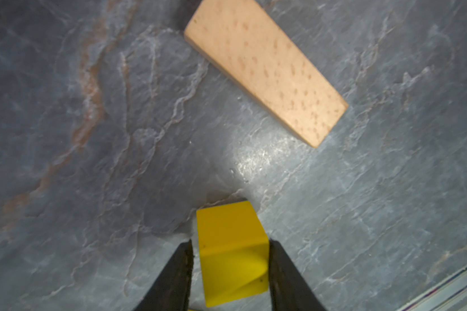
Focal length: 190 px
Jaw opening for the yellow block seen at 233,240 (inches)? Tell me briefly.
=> The yellow block seen at 233,240: about 1.2 inches.
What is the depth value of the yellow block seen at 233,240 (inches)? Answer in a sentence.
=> It's roughly 3.2 inches from the lens.
